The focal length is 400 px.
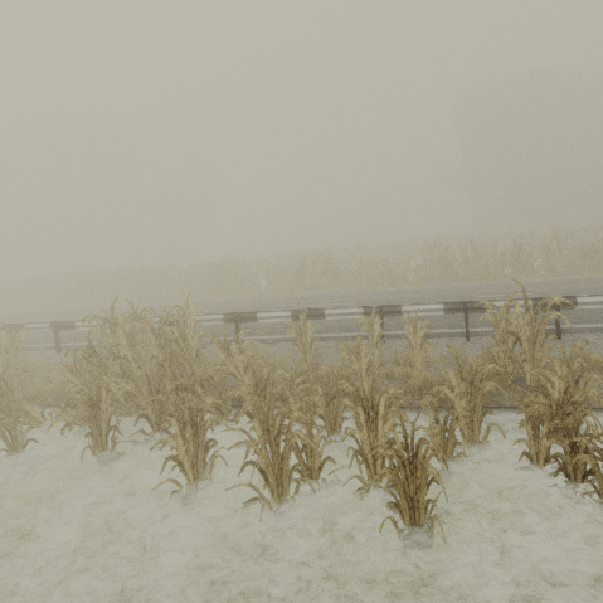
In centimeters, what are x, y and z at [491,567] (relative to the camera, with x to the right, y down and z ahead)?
(210, 288, 461)

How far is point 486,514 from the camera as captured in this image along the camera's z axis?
17.6 ft

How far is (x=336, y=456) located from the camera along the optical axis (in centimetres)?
678

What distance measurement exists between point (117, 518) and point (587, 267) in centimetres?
2017

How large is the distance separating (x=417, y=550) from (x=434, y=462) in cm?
208

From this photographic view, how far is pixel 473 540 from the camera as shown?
16.3ft

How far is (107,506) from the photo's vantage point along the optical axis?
6.63m

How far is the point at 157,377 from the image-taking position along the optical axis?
8.67 meters

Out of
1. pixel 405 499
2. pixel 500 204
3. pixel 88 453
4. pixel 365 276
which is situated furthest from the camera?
pixel 500 204

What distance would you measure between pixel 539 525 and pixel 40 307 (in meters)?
26.0

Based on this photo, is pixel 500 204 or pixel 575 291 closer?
pixel 575 291

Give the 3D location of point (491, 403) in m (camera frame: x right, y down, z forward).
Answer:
(3.26, 1.70, 6.88)

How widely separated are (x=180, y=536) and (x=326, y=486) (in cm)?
203

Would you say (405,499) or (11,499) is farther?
(11,499)

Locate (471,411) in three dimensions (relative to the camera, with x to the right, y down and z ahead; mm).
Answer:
(2477, 1554, 5869)

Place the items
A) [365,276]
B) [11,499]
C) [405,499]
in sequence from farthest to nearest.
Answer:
[365,276]
[11,499]
[405,499]

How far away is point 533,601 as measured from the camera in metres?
4.17

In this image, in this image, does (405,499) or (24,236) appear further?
(24,236)
